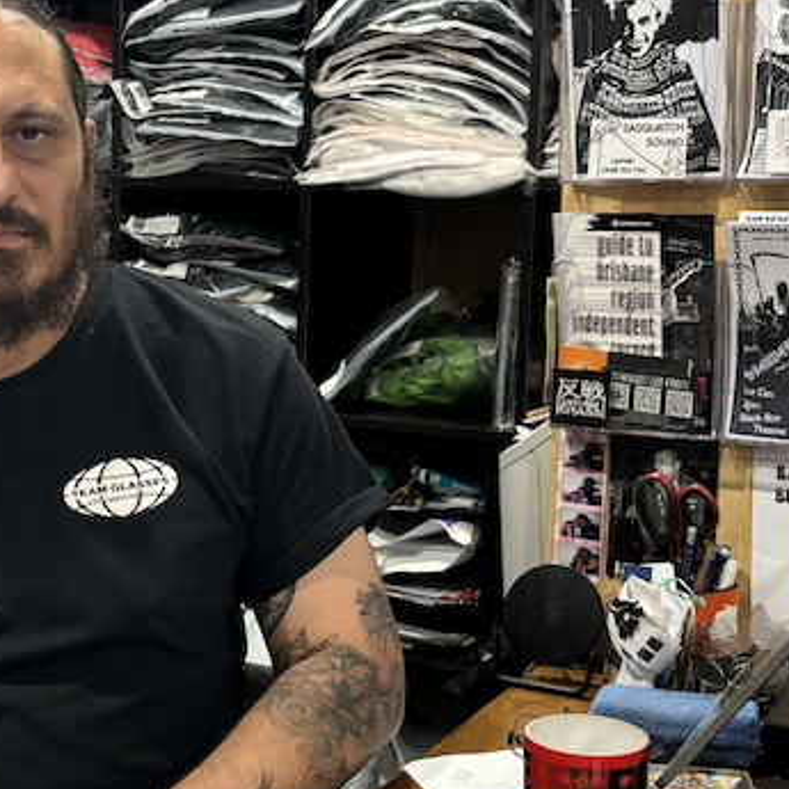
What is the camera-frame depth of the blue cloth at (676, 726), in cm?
128.7
